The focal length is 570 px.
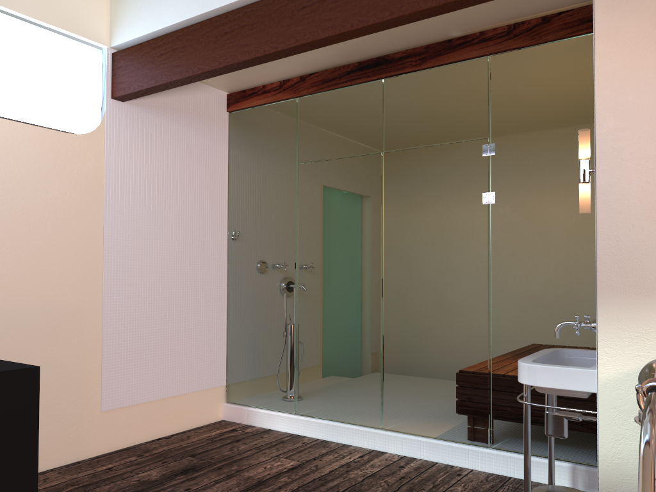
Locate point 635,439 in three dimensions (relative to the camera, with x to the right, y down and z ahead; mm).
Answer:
(1019, 566, 1884)

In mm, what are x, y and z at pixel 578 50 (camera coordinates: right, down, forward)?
(1325, -1153, 3006)

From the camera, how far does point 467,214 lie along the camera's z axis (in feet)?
10.8

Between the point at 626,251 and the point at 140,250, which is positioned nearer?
the point at 626,251

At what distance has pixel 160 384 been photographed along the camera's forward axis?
3.84m

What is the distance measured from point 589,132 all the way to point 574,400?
1.45 metres

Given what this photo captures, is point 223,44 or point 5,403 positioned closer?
point 5,403

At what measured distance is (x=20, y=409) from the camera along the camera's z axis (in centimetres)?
197

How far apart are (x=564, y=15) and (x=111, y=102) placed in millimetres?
2692

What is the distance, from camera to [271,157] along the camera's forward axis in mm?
4147

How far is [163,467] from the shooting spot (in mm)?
3259

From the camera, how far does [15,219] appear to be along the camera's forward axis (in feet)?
9.98

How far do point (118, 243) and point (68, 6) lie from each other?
4.68 feet

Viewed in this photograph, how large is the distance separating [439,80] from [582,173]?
1.48 metres

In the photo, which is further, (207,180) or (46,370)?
(207,180)

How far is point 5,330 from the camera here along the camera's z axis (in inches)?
118

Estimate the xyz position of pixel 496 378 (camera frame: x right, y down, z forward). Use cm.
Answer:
(95, 62, 319)

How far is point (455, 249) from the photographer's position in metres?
3.33

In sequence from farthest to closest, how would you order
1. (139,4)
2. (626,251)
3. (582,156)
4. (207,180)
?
1. (207,180)
2. (139,4)
3. (582,156)
4. (626,251)

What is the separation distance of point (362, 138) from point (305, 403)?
1.84 m

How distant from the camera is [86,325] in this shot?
11.1 feet

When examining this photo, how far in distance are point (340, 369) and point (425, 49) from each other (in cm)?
210

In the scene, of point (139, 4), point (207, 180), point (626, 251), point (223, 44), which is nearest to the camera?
point (626, 251)
